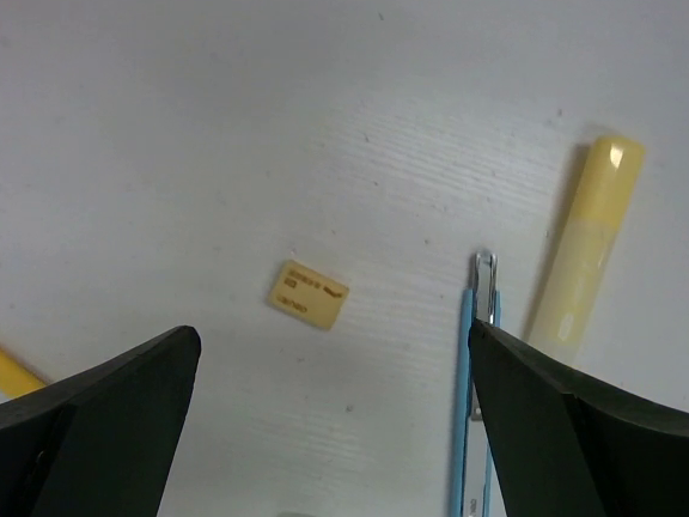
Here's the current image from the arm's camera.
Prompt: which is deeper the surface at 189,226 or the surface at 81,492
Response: The surface at 189,226

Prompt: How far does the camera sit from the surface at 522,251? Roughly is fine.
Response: Approximately 233 millimetres

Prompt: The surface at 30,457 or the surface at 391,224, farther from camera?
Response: The surface at 391,224

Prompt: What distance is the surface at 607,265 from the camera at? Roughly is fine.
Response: Approximately 235 millimetres

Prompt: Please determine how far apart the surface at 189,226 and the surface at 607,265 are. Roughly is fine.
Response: Approximately 207 millimetres

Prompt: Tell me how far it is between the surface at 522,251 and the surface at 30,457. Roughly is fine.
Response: Approximately 214 millimetres

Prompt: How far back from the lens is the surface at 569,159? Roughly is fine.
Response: Approximately 232 millimetres

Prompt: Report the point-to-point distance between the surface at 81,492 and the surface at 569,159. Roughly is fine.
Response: Approximately 235 millimetres

